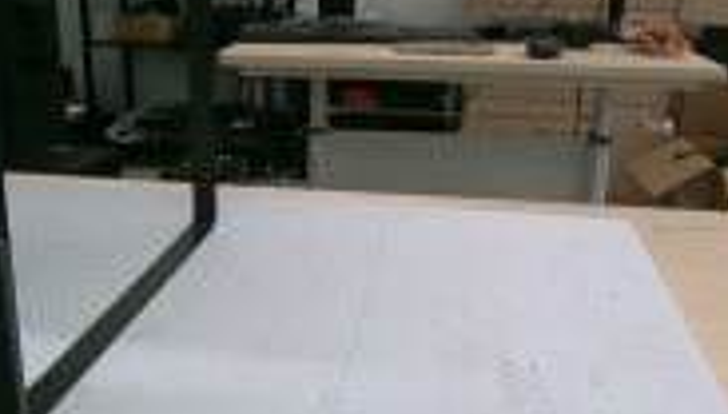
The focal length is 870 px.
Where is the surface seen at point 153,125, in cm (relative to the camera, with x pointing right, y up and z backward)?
(-78.3, 30.2, -320.4)

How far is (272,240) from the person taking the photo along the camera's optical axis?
41.4cm

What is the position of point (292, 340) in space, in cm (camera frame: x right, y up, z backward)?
(-2.6, -4.8, -31.0)

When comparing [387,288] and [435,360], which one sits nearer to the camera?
[435,360]

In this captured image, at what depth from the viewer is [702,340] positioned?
0.343 meters

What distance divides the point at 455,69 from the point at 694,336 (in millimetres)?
1015

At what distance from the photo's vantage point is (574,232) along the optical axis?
1.416ft

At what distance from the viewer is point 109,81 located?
340.5 cm

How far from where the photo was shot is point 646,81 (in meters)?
1.306

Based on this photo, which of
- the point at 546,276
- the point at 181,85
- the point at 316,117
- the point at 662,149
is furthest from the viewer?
the point at 181,85

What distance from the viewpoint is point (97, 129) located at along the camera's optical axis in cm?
326.5

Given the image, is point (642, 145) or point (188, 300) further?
point (642, 145)

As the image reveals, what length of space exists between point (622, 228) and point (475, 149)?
1385 millimetres

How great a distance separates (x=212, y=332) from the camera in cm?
31.3

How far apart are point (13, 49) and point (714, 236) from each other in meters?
2.278

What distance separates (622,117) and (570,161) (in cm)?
56.2

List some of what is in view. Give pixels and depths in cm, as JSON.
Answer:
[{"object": "desk", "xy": [463, 61], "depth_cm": 133.4}]

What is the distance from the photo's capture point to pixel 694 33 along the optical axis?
7.756 feet
